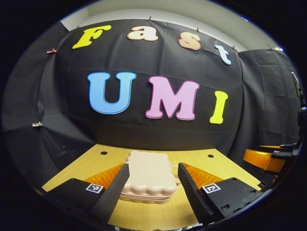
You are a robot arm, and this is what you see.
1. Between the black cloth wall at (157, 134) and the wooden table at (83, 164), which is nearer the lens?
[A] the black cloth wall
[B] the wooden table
B
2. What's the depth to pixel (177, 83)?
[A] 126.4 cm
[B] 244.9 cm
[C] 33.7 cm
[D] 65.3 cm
D
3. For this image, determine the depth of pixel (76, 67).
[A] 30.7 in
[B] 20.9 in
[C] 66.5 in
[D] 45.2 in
B
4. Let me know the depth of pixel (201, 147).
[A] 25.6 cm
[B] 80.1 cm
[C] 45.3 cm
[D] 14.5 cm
B
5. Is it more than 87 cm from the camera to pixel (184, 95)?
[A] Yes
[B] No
B
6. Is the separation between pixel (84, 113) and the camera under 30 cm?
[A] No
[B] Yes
A
